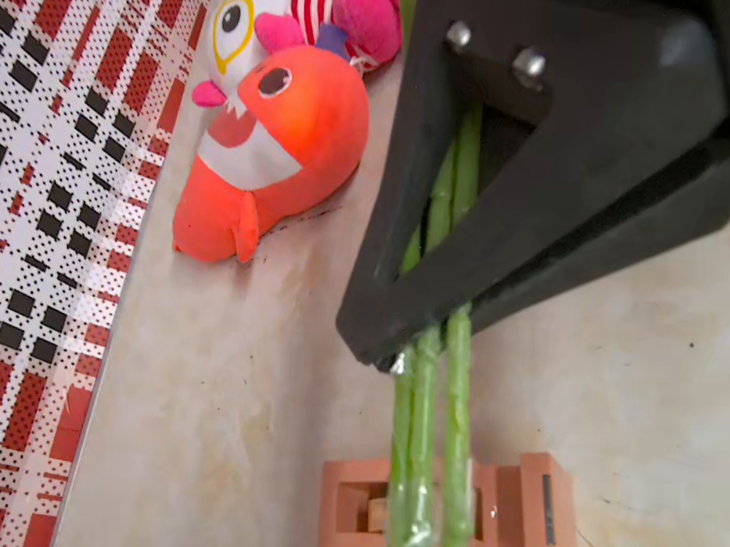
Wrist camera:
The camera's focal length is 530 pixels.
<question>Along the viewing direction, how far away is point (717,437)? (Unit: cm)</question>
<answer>23.8 centimetres</answer>
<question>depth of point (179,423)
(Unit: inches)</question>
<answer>15.8 inches</answer>
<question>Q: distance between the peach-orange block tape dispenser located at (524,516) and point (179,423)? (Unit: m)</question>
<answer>0.288 metres</answer>
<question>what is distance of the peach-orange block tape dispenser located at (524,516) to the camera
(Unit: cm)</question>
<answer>20.8 centimetres</answer>
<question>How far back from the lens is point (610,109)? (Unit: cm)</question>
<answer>8.7 centimetres</answer>
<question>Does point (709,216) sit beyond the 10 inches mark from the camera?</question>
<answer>no</answer>
